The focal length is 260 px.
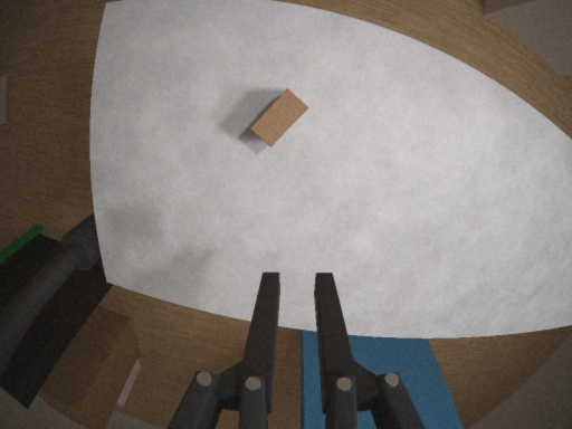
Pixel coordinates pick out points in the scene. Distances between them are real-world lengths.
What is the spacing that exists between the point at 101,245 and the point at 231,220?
0.938 ft

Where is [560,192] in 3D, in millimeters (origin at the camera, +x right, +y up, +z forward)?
(590, 47, 348)

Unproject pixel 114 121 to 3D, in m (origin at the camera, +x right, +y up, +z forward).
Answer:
(-0.265, 0.144, 0.332)

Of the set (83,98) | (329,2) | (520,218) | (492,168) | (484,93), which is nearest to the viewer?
(484,93)

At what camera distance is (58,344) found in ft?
2.838

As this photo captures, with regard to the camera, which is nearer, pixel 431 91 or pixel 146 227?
pixel 431 91

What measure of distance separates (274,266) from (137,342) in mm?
2094

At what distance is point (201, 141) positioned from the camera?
13.64 inches

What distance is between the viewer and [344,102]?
1.048 ft

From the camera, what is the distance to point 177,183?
1.225ft

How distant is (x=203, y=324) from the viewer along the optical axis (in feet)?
5.360

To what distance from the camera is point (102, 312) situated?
5.290ft

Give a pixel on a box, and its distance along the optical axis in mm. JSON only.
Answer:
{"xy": [279, 117], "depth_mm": 283}

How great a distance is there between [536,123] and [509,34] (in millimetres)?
1187

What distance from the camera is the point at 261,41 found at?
289 millimetres

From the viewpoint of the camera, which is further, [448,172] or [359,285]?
[359,285]

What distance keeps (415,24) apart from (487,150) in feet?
3.115

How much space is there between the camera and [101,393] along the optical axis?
3.848ft
